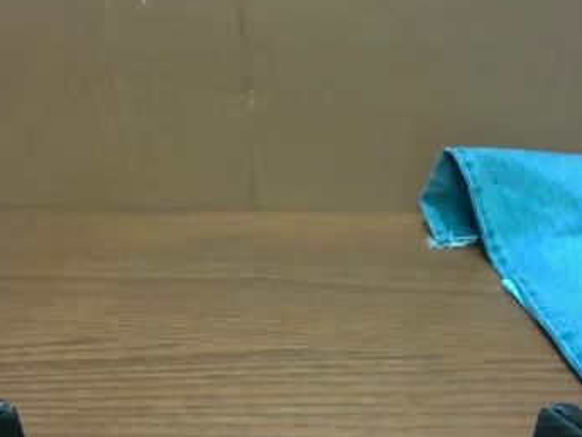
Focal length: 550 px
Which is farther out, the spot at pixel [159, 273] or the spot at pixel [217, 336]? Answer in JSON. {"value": "spot at pixel [159, 273]"}
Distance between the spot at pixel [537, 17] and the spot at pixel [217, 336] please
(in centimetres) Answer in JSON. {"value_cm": 42.3}
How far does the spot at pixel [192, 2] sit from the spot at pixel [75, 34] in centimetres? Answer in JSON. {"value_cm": 13.3}
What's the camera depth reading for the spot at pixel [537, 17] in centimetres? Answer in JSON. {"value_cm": 53.5}
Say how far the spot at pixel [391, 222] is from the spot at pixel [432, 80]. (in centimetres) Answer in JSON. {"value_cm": 15.3}
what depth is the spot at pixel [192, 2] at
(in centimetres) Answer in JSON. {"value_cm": 55.3}
